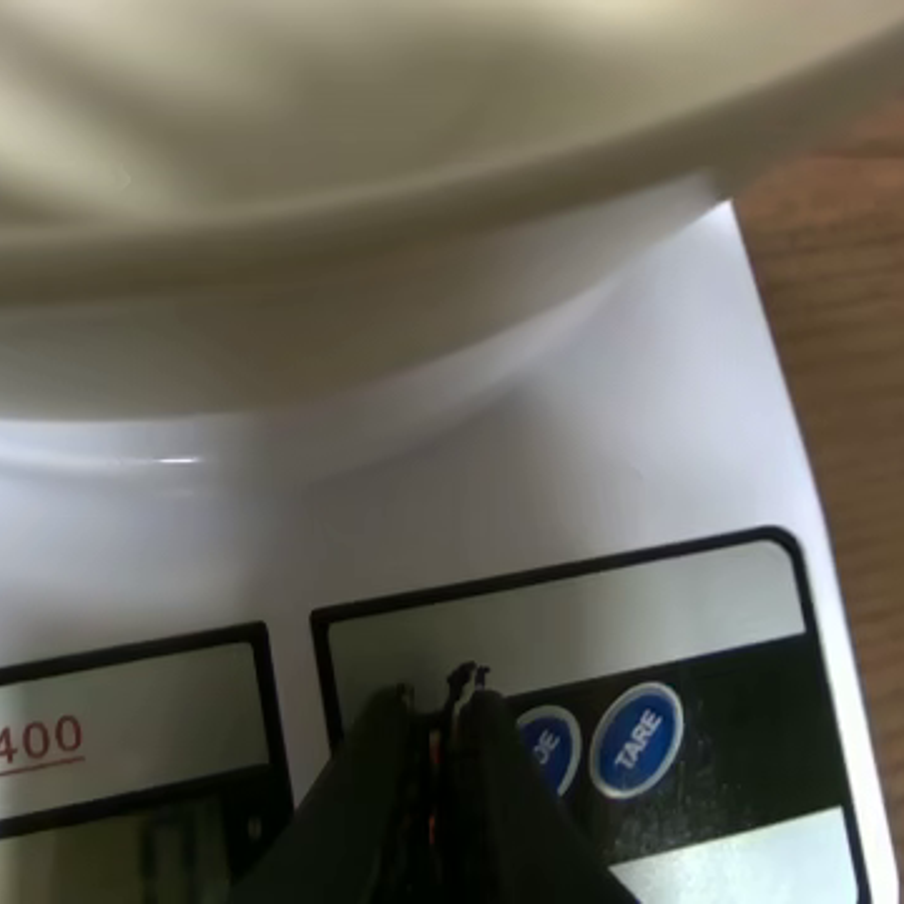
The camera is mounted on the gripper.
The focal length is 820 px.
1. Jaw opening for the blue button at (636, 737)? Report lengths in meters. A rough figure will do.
0.01
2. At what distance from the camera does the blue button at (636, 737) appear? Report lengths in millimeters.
107
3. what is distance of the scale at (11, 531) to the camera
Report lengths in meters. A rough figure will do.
0.10
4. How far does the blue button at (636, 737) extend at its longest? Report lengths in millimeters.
16
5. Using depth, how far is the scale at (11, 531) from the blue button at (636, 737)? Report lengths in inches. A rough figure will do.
3
